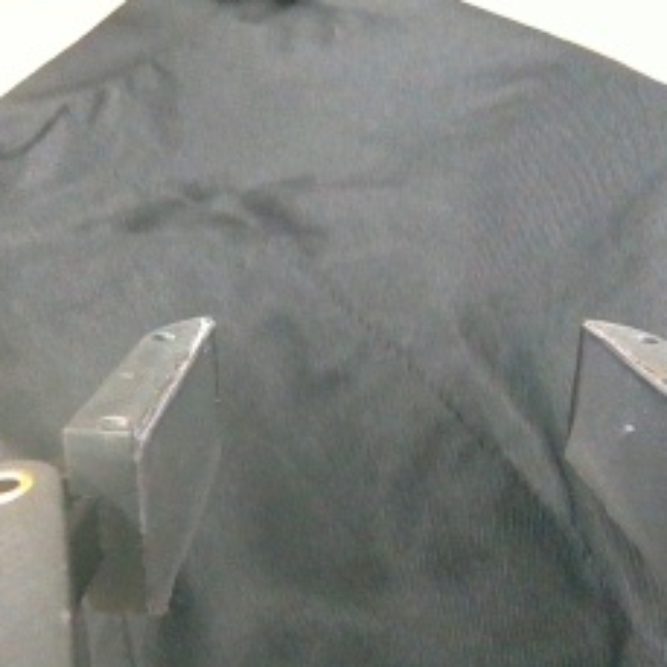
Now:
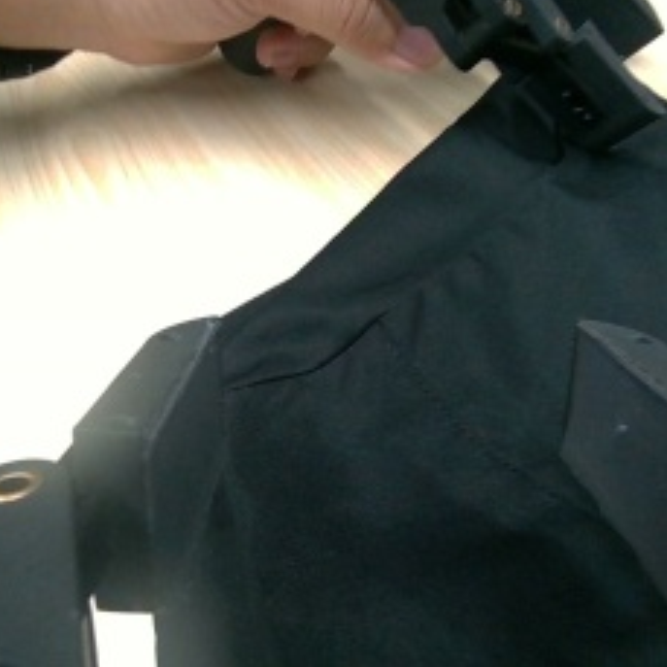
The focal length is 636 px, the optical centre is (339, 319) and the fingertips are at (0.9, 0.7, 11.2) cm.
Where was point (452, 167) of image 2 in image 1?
[150, 3]
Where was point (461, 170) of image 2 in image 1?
[158, 6]
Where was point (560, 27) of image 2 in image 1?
out of view
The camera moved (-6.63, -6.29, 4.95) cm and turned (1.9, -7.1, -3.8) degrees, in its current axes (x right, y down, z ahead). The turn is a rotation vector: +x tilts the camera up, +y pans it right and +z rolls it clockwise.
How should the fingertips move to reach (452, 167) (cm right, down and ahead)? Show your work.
In image 1: (150, 3)
Lens distortion: small
With the camera's turn undone = (150, 3) rotated by (-1.9, 7.1, 3.8) degrees = (255, 28)
Parallax in x = 255 - 452 = -197 px
Pixels from centre = 255 - 339 = -84 px
Depth = (focal length * move right - pixels from centre * move ahead) / parallax = (636 * (-6.63) - (-84) * 4.95) / (-197) = (-4216.68 - (-415.8)) / (-197) = -3800.88 / (-197) = 19.3 cm
Right of the camera = (x - centre x) * depth / focal length = (452 - 339) * 19.3 / 636 = 3.4 cm
Down from the camera = (y - centre y) * depth / focal length = (167 - 319) * 19.3 / 636 = -4.6 cm
From the fingertips = (right, down, depth) - fingertips = (3.4, -4.6, 19.3) - (0.9, 0.7, 11.2) = (2.5, -5.3, 8.1) cm
Between the fingers? no
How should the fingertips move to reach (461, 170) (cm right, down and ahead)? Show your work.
In image 1: (158, 6)
Lens distortion: small
With the camera's turn undone = (158, 6) rotated by (-1.9, 7.1, 3.8) degrees = (262, 31)
Parallax in x = 262 - 461 = -199 px
Pixels from centre = 262 - 339 = -77 px
Depth = (focal length * move right - pixels from centre * move ahead) / parallax = (636 * (-6.63) - (-77) * 4.95) / (-199) = (-4216.68 - (-381.15)) / (-199) = -3835.53 / (-199) = 19.3 cm
Right of the camera = (x - centre x) * depth / focal length = (461 - 339) * 19.3 / 636 = 3.7 cm
Down from the camera = (y - centre y) * depth / focal length = (170 - 319) * 19.3 / 636 = -4.5 cm
From the fingertips = (right, down, depth) - fingertips = (3.7, -4.5, 19.3) - (0.9, 0.7, 11.2) = (2.8, -5.2, 8.1) cm
Between the fingers? no
